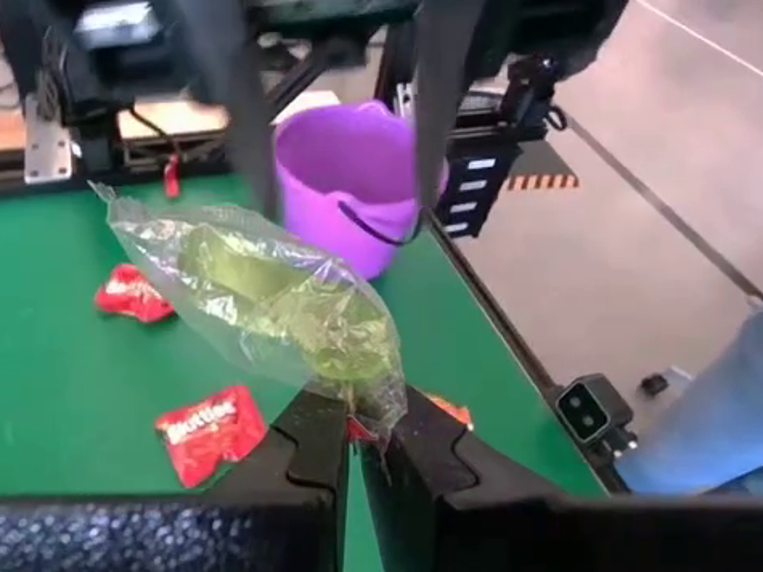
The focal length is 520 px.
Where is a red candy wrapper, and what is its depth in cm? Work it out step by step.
Location: (214, 431)
Edges: (168, 455), (257, 410)
Span in the image = sqrt((257 - 168)^2 + (455 - 410)^2) = 100 px
Real span ≈ 7.9 cm
Depth = focal length * real span / span in the image = 520 * 7.9 / 100 = 41.1 cm
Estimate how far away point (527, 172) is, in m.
2.19
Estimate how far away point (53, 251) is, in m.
0.54
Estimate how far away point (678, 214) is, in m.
2.10
